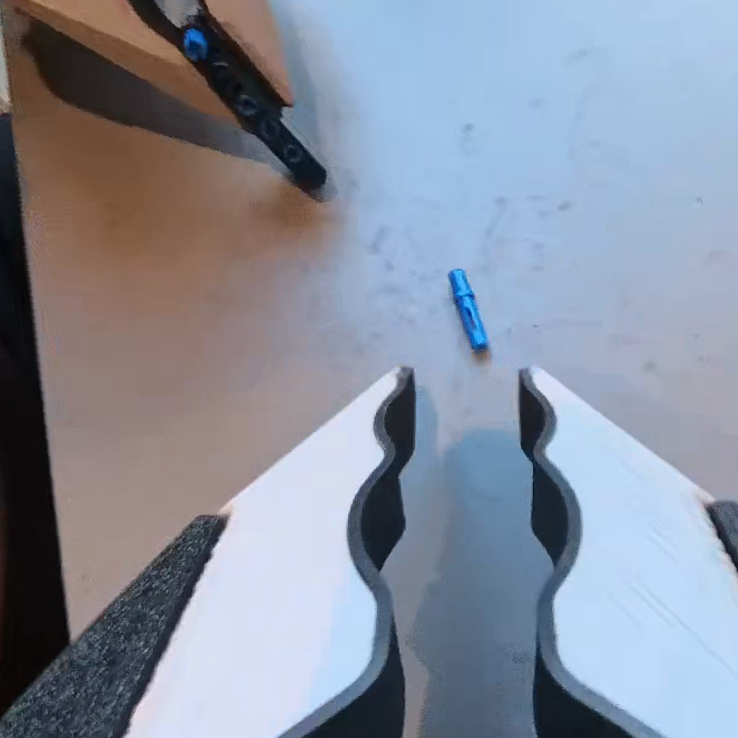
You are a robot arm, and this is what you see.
How far is the loose blue pin seen at column 468, row 309 from me, looking through this camera?
1) 9 cm 2) 4 cm 3) 18 cm 4) 2 cm
3

How far is the spot at pixel column 552, row 437 from me, looking through this camera?
1) 6 cm 2) 11 cm
2

How far is the beam seen at column 264, row 119 from me, looking through this camera?
1) 7 cm 2) 19 cm 3) 11 cm
2

